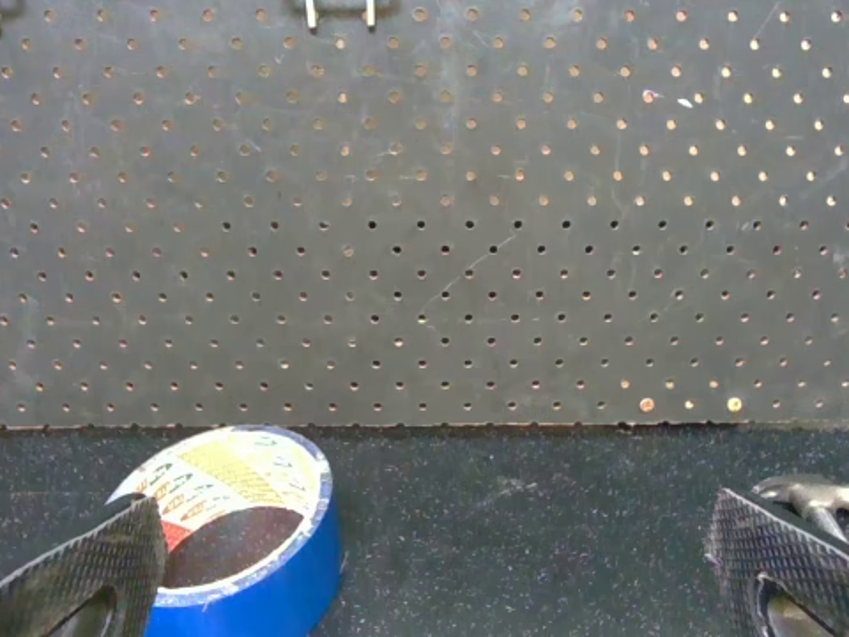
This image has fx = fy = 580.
> Would moving the blue tape roll located at (x=269, y=602) rightward in the camera view bring it horizontally closer to the hammer located at (x=812, y=494)?
yes
> Splitting the picture with one vertical line so the blue tape roll located at (x=269, y=602) and the hammer located at (x=812, y=494) land on different sides, which side gets the hammer located at (x=812, y=494): right or left?
right
> Trimming the image from the top edge downward, which of the blue tape roll located at (x=269, y=602) or the hammer located at (x=812, y=494) stays visible longer?
the blue tape roll
> If the image centre were the origin and the x-axis pointed right, would the pegboard located at (x=584, y=211)'s x value be negative or positive?
positive
